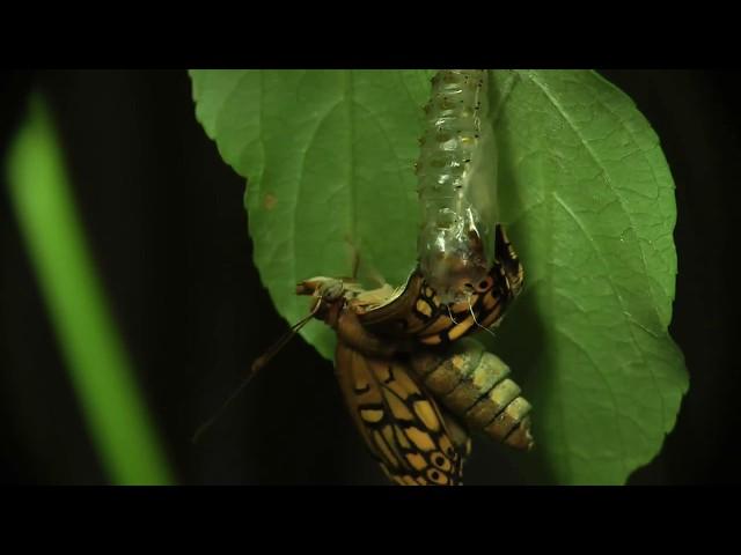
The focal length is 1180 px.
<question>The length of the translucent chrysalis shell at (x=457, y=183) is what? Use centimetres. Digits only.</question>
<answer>2.4</answer>
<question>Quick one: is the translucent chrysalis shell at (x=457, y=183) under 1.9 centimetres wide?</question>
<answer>yes</answer>
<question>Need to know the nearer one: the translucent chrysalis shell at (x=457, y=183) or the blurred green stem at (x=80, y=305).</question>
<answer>translucent chrysalis shell</answer>
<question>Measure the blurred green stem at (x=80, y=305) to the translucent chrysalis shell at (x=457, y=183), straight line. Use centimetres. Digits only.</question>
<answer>5.4</answer>
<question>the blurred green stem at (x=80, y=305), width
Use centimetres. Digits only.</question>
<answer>0.7</answer>
